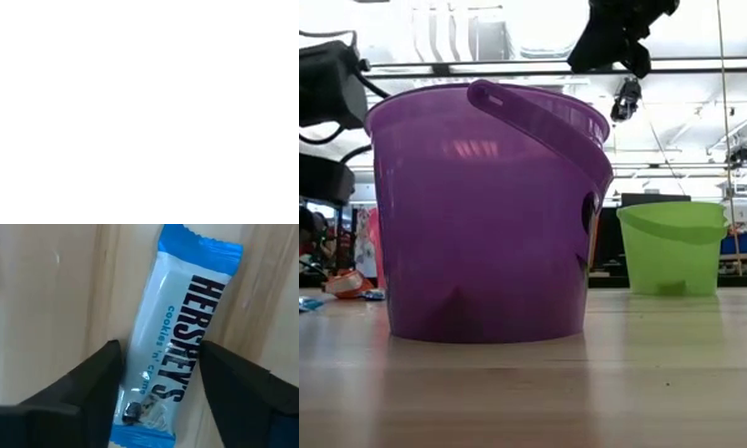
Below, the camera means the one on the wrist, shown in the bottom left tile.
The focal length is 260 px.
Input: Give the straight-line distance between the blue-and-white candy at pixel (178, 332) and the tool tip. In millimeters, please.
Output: Estimated at 24mm.
